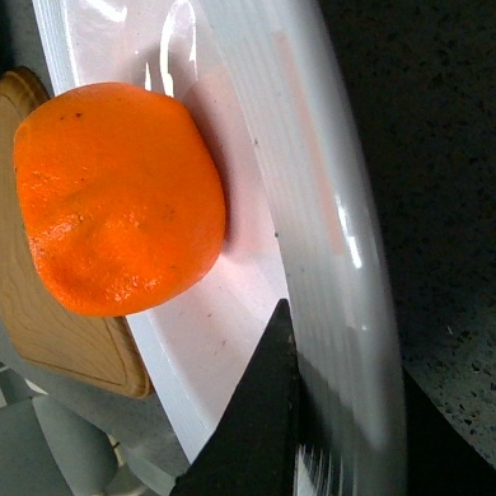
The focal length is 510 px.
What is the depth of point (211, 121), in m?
0.155
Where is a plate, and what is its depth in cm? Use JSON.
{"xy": [323, 206], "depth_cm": 6.1}
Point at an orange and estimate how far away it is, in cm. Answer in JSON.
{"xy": [120, 214], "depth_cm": 14.1}
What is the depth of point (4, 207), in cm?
40.1
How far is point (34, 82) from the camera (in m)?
0.283
